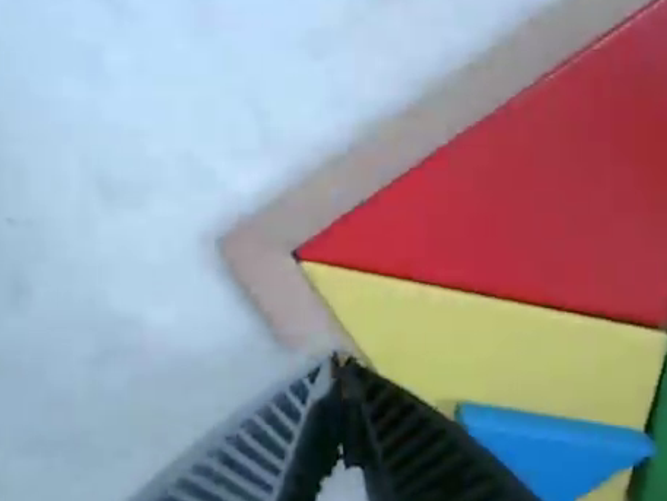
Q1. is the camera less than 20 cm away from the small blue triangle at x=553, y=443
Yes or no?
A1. yes

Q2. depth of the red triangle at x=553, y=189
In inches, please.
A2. about 4.3 in

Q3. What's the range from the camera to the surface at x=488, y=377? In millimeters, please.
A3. about 115 mm

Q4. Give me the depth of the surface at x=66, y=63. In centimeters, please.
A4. about 11.2 cm

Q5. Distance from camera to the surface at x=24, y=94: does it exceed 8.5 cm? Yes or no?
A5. yes

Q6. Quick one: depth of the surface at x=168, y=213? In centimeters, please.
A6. about 11.6 cm

